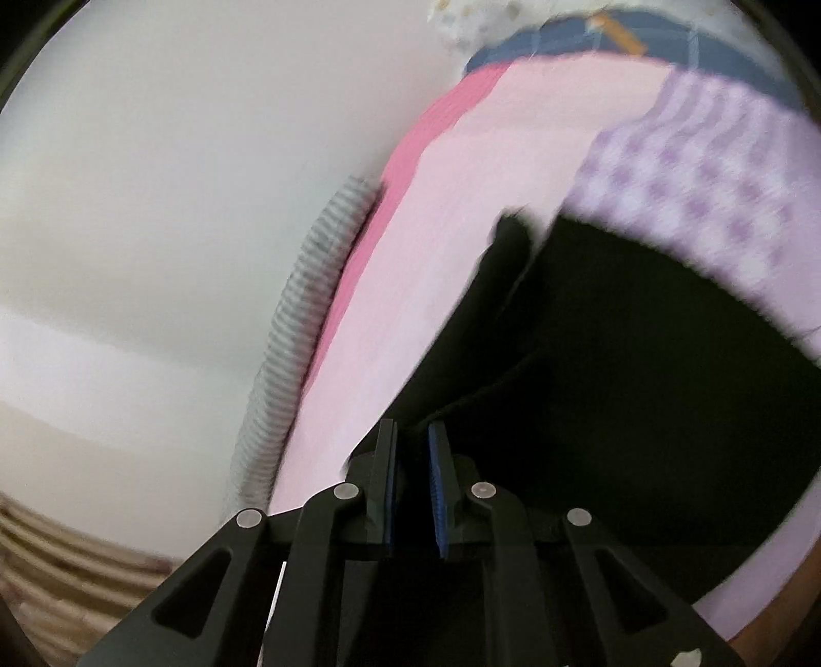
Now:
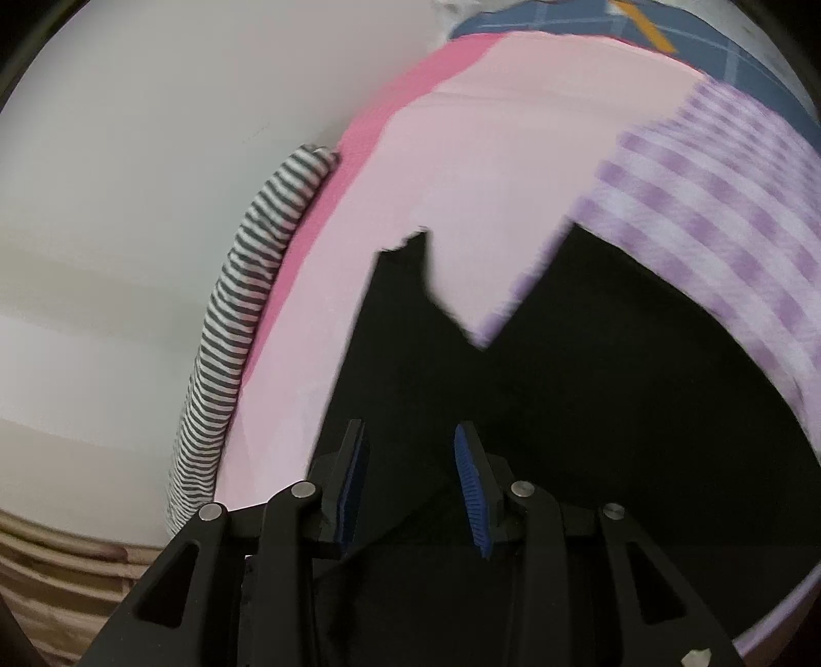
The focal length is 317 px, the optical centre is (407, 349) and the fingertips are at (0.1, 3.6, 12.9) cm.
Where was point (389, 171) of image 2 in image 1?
[427, 193]
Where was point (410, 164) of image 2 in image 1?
[443, 186]
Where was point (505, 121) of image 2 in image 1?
[512, 141]
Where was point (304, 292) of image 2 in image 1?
[360, 303]
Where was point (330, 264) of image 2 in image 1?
[384, 274]
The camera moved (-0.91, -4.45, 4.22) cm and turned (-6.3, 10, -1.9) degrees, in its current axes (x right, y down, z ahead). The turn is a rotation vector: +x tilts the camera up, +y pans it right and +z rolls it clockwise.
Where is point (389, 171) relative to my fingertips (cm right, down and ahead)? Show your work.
In image 1: (427, 193)
Lens distortion: too large to triangulate
Depth: about 26.0 cm
Right of the camera: about -1.7 cm
Down from the camera: about -16.5 cm
Offset = (right, down, depth) - fingertips = (-1.7, -16.5, 26.0) - (0.1, 3.6, 12.9) = (-1.8, -20.1, 13.1) cm
Between the fingers? no
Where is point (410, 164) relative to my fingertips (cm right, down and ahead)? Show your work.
In image 1: (443, 186)
Lens distortion: noticeable, but triangulation still works here
Corrected for the turn = (443, 186) rotated by (6.3, -10, 1.9) degrees = (394, 141)
Shift in y = 141 - 164 = -23 px
Pixels from centre = 141 - 349 = -208 px
Depth = (focal length * move down - pixels from centre * move ahead) / shift = (317 * (-4.45) - (-208) * 4.22) / (-23) = (-1410.65 - (-877.76)) / (-23) = -532.89 / (-23) = 23.2 cm
Right of the camera: about 0.3 cm
Down from the camera: about -15.4 cm
Offset = (right, down, depth) - fingertips = (0.3, -15.4, 23.2) - (0.1, 3.6, 12.9) = (0.2, -19.0, 10.3) cm
Between the fingers? no
